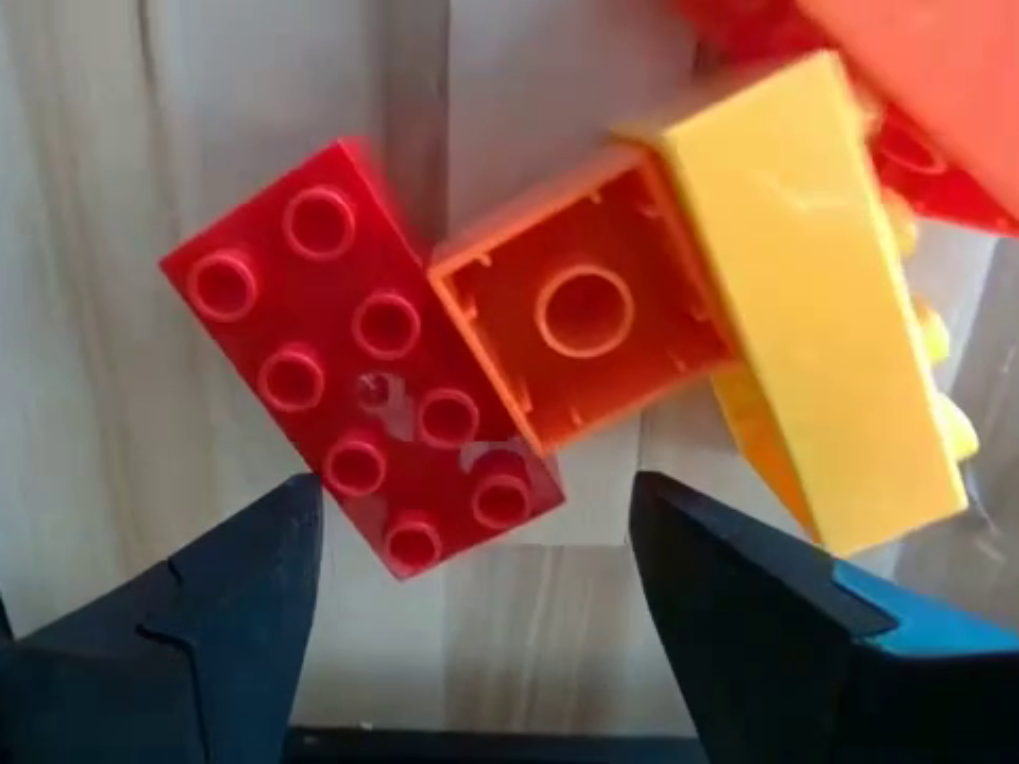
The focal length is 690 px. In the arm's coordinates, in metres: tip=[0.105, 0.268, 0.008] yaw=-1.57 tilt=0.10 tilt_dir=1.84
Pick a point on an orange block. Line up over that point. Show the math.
Orange block: pixel (969, 64)
Going straight down, the gripper lands at: (484, 500)
Error right in the picture ≈ 0.050 m
Error up in the picture ≈ 0.063 m
Picture right, in the arm's axes = (cos(yaw), sin(yaw)) = (cos(-1.57), sin(-1.57)) = (0.001, -1.000)
Picture up, in the arm's axes = (-sin(yaw), cos(yaw)) = (1.000, 0.001)
Move = error right × picture right + error up × picture up = 0.050 × (0.001, -1.000) + 0.063 × (1.000, 0.001) = (0.063, -0.050) m
Goal = tip + move = (0.105, 0.268) + (0.063, -0.050) = (0.168, 0.218) m
Length of the move = √(0.063² + (-0.050)²) = 0.080 m
Lined up already (within 0.02 m)? 0.080 ≥ 0.02, so no
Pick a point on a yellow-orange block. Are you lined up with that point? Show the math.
Yellow-orange block: pixel (852, 433)
Going straight down, the gripper lands at: (484, 500)
Error right in the picture ≈ 0.044 m
Error up in the picture ≈ 0.021 m
Picture right, in the arm's axes = (cos(yaw), sin(yaw)) = (cos(-1.57), sin(-1.57)) = (0.001, -1.000)
Picture up, in the arm's axes = (-sin(yaw), cos(yaw)) = (1.000, 0.001)
Move = error right × picture right + error up × picture up = 0.044 × (0.001, -1.000) + 0.021 × (1.000, 0.001) = (0.021, -0.044) m
Goal = tip + move = (0.105, 0.268) + (0.021, -0.044) = (0.126, 0.224) m
Length of the move = √(0.021² + (-0.044)²) = 0.049 m
Lined up (within 0.02 m)? 0.049 ≥ 0.02, so no
